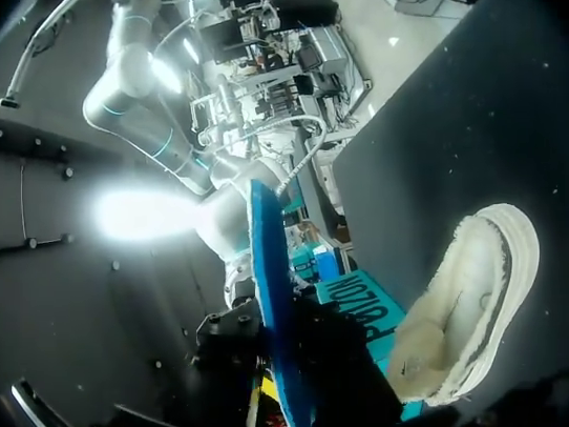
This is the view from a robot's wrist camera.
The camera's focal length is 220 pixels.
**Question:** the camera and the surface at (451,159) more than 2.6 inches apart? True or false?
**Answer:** true

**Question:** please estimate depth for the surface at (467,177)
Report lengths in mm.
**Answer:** 149

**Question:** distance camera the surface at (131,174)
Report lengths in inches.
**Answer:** 81.3

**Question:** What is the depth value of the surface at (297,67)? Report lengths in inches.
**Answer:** 66.8

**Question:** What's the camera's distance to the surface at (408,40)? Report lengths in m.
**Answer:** 0.781

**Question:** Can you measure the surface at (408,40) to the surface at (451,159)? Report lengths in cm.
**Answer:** 119.7

